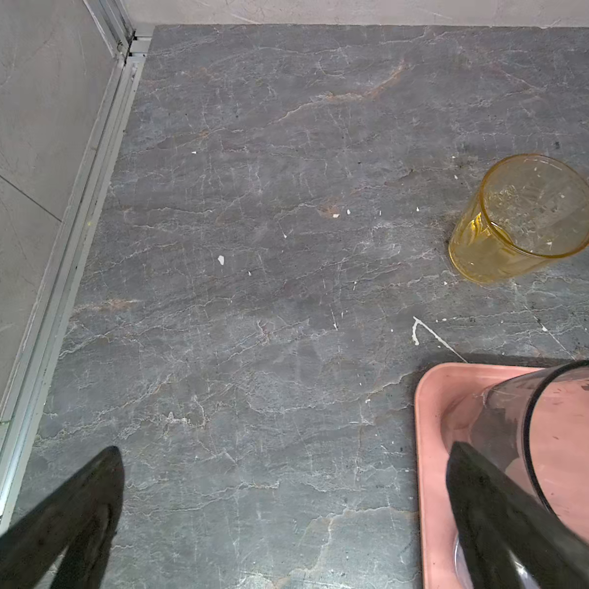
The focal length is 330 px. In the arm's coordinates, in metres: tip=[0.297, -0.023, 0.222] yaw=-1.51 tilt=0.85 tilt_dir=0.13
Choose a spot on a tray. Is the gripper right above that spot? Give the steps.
Tray: pixel (441, 389)
Spot straight below the gripper: (301, 436)
Gap right in the image ≈ 0.124 m
Gap up in the image ≈ 0.036 m
Image right, in the arm's axes = (cos(yaw), sin(yaw)) = (cos(-1.51), sin(-1.51)) = (0.061, -0.998)
Image up, in the arm's axes = (-sin(yaw), cos(yaw)) = (0.998, 0.061)
Move = gap right × image right + gap up × image up = 0.124 × (0.061, -0.998) + 0.036 × (0.998, 0.061) = (0.043, -0.122) m
Goal = tip + move = (0.297, -0.023) + (0.043, -0.122) = (0.340, -0.145) m
Distance to move = √(0.043² + (-0.122)²) = 0.129 m
Lined up (within 0.02 m)? 0.129 ≥ 0.02, so no
